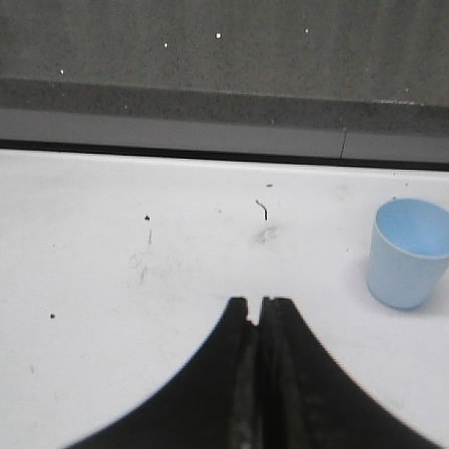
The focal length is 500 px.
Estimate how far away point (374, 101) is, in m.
0.552
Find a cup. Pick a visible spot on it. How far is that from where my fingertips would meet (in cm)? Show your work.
Where the fingertips would meet: at (263, 363), depth ≈ 11.6 cm
Cup: at (417, 240), depth ≈ 46.8 cm
Ahead = object depth − fingertip depth = 46.8 − 11.6 = 35.2 cm
Right of the fingertips ≈ 14.3 cm
Down from the fingertips ≈ -1.6 cm
Straight-line distance = √(ahead² + right² + down²) = √(35.2² + 14.3² + (-1.6)²) = 38.0 cm
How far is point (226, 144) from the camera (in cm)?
60.2
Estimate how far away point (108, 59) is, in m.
0.587
